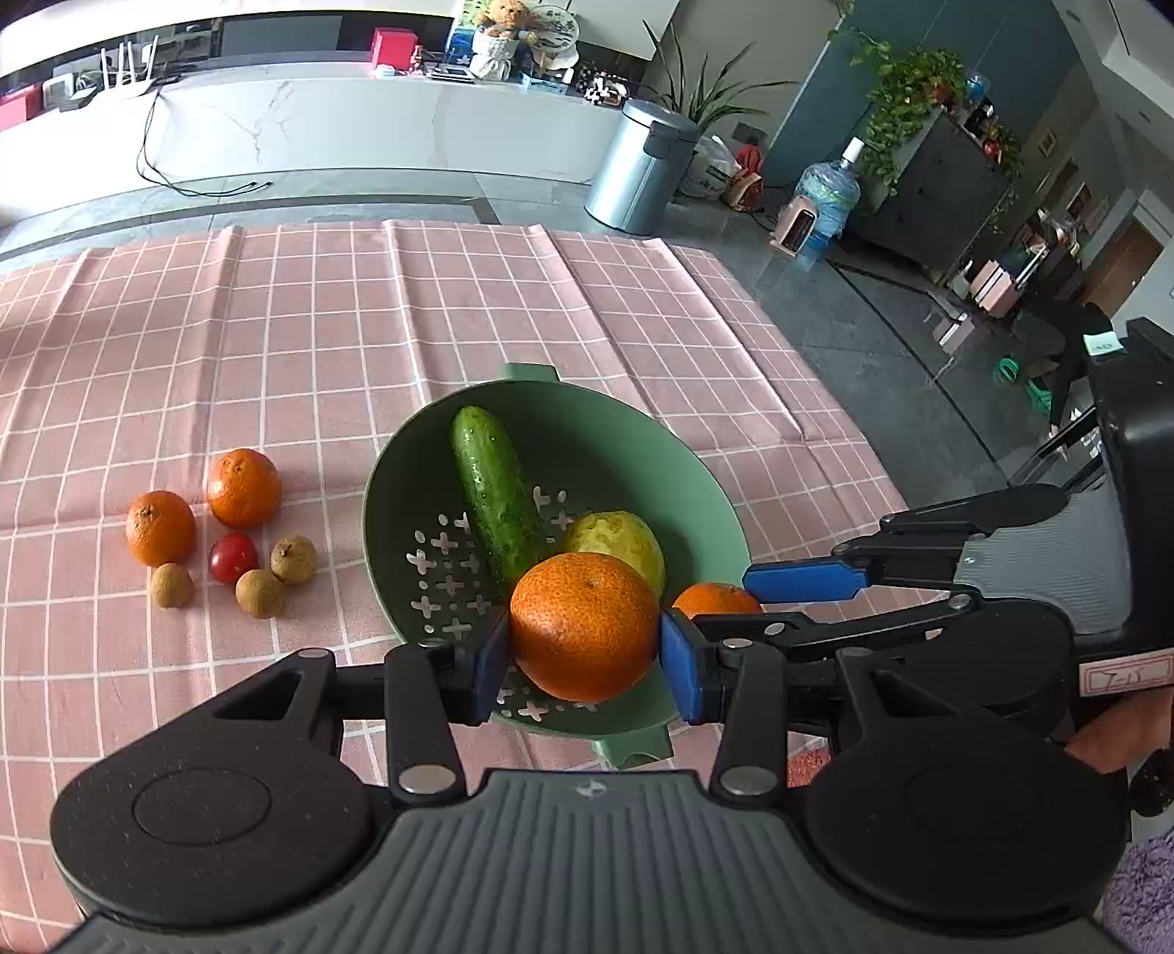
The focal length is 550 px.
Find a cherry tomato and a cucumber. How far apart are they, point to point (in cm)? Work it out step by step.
Cherry tomato: pixel (234, 555), depth: about 23.9 cm
Cucumber: pixel (507, 521), depth: about 26.3 cm
Gap across the image: about 14.6 cm
Depth gap = 26.3 - 23.9 = 2.4 cm
Straight-line distance = sqrt(gap across the image^2 + depth gap^2) = sqrt(14.6^2 + 2.4^2) = 14.8 cm
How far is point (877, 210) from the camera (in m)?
2.16
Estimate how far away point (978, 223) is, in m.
2.45
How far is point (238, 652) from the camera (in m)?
0.23
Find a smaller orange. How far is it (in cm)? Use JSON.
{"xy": [161, 525], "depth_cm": 22.1}
